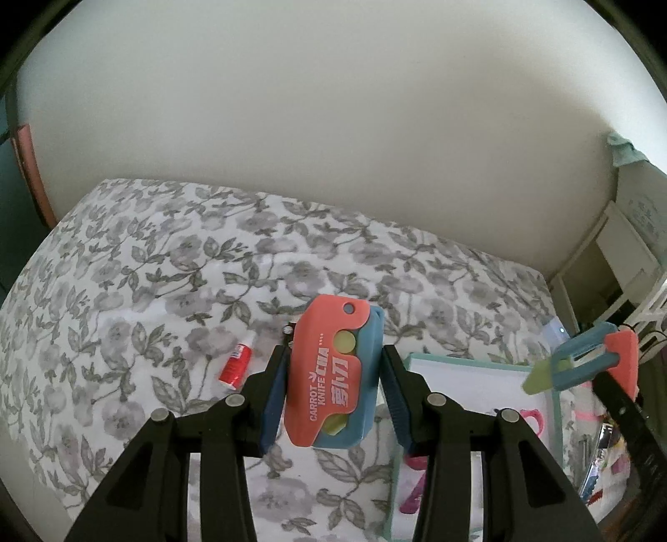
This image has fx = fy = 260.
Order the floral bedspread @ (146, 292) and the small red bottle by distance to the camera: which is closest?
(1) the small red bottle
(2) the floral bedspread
1
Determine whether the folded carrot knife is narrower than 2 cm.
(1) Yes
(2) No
2
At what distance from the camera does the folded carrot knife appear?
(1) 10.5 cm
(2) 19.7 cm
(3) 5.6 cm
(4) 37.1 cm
1
